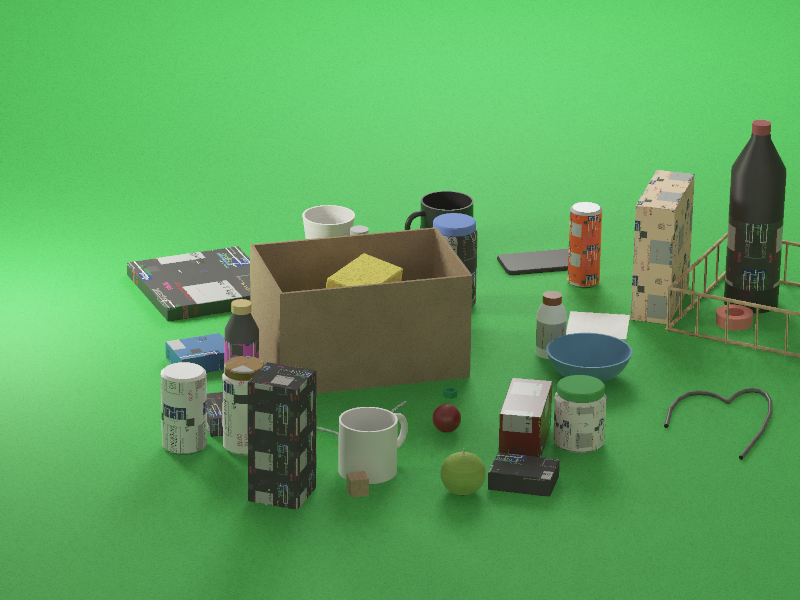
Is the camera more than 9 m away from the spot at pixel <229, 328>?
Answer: no
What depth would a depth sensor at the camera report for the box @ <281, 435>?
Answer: 4.56 m
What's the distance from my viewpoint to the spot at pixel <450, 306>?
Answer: 4.96 m
